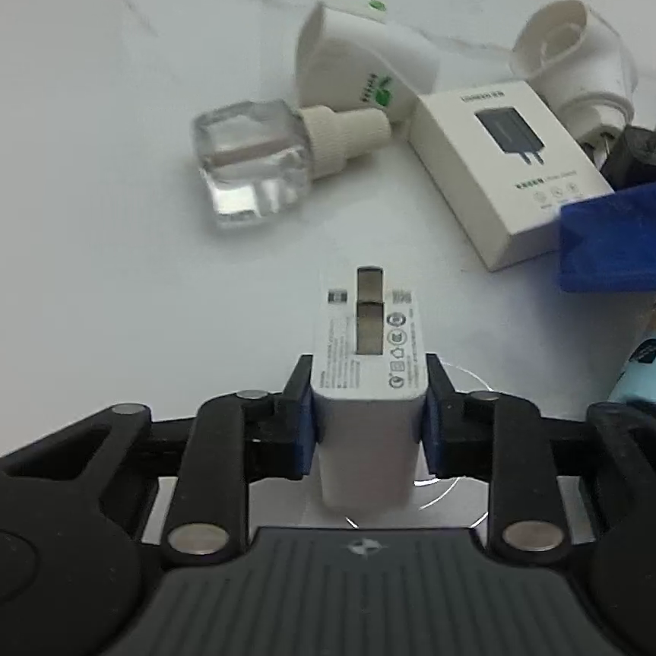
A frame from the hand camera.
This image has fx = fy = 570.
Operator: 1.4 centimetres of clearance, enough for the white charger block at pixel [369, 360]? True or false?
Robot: False.
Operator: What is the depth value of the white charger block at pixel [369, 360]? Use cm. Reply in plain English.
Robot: Approximately 12.7 centimetres.
